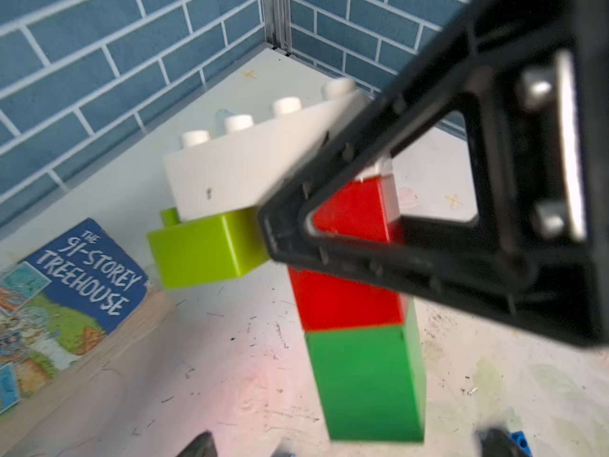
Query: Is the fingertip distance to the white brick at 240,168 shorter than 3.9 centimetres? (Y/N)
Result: N
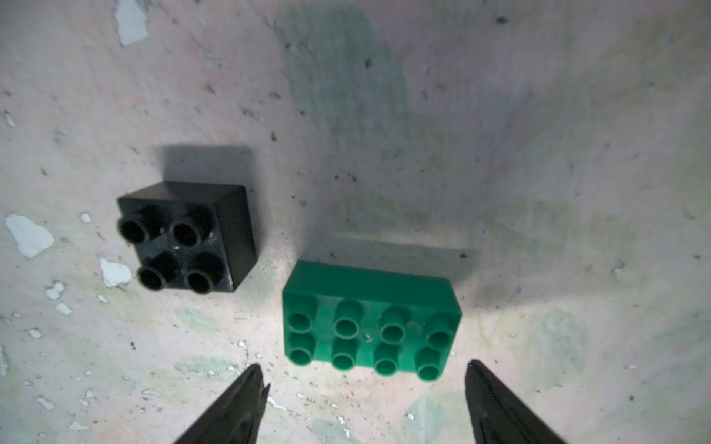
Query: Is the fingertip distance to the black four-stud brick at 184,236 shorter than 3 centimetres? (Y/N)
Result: N
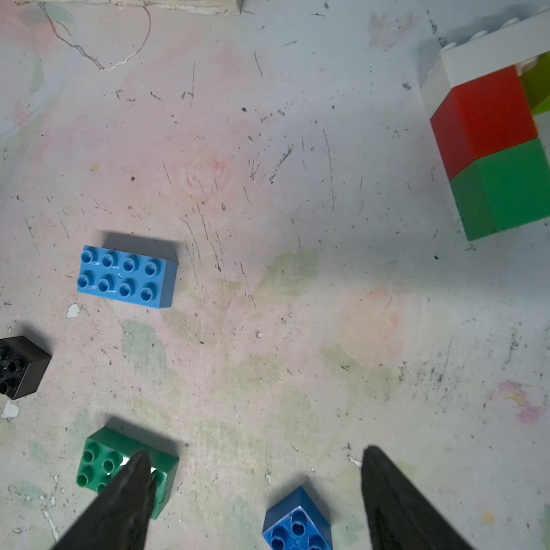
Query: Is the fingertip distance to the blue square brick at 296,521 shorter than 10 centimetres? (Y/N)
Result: N
